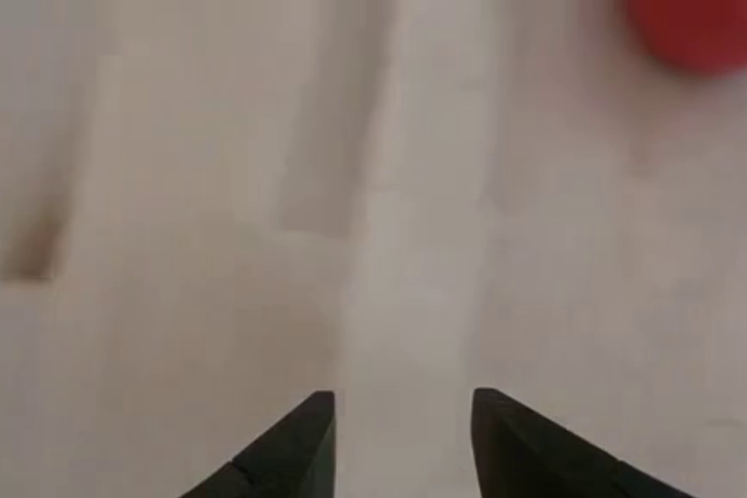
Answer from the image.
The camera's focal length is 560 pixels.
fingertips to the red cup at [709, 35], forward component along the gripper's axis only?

103 mm

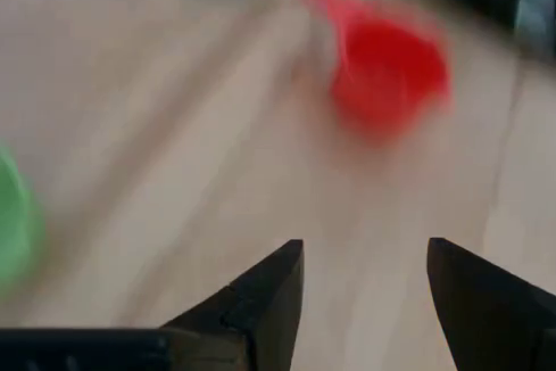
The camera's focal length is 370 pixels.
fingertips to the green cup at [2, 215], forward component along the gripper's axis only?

86 mm

